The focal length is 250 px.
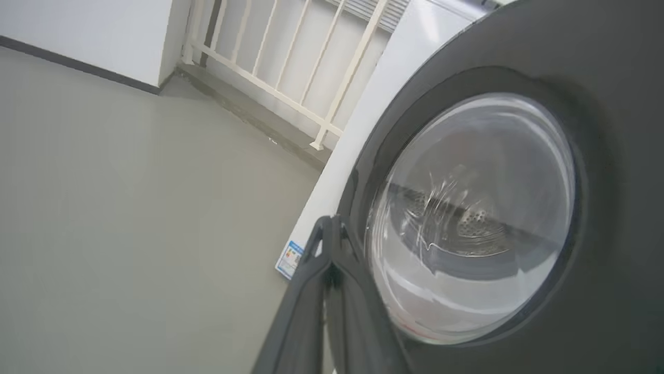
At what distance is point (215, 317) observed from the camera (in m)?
0.534

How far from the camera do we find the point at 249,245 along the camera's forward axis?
0.730m

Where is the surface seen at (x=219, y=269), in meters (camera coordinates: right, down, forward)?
(-0.282, 0.177, 0.623)

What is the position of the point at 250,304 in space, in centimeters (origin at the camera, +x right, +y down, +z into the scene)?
(-19.5, 25.1, 59.4)

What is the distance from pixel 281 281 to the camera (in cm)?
68.9

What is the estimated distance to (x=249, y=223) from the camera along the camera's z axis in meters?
0.799

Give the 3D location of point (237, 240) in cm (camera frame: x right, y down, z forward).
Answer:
(-27.1, 12.0, 72.1)

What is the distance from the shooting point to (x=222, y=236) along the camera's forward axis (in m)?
0.706

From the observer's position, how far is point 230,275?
2.061ft

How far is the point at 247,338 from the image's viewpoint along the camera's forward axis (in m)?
0.532

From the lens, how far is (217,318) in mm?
534

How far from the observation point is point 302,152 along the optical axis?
4.232 feet
